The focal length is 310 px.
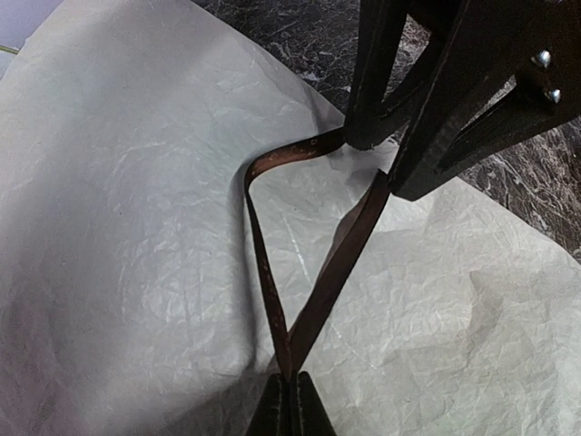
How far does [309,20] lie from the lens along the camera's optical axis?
22.3 centimetres

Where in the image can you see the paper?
(118, 182)

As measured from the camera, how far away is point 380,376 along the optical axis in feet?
0.319

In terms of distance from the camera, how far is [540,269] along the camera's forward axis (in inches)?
4.30

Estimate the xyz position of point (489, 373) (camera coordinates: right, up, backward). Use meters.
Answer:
(0.082, -0.061, -0.094)

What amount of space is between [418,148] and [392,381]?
0.260 ft

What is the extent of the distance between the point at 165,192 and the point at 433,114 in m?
0.097

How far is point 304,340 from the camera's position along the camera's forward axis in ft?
0.343

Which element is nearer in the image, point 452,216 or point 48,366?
point 48,366

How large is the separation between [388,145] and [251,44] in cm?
8.8

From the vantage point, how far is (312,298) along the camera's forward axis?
11.2cm

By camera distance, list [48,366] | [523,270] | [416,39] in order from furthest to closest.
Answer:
1. [416,39]
2. [523,270]
3. [48,366]

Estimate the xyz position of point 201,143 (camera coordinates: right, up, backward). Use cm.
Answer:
(-3.4, 3.1, -12.3)

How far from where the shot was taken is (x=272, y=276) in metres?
0.113

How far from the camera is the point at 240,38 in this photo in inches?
5.62

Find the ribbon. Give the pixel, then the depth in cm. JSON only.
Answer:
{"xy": [263, 273], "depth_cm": 11.3}

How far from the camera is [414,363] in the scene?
9.8 centimetres

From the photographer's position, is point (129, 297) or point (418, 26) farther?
point (418, 26)

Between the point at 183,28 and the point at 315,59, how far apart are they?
102 mm
